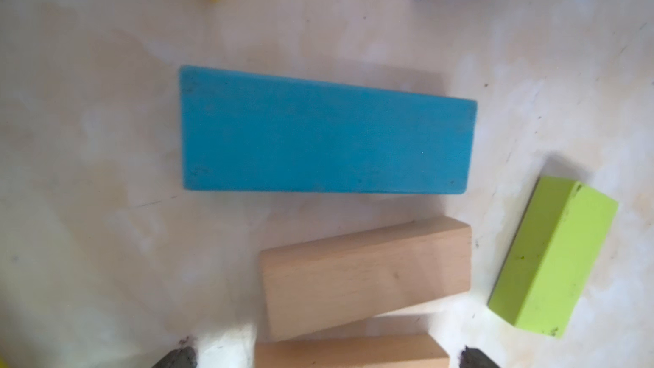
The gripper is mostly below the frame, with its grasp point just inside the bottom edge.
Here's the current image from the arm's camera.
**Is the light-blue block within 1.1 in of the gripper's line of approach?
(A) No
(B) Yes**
A

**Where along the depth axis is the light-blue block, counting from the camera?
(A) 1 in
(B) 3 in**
B

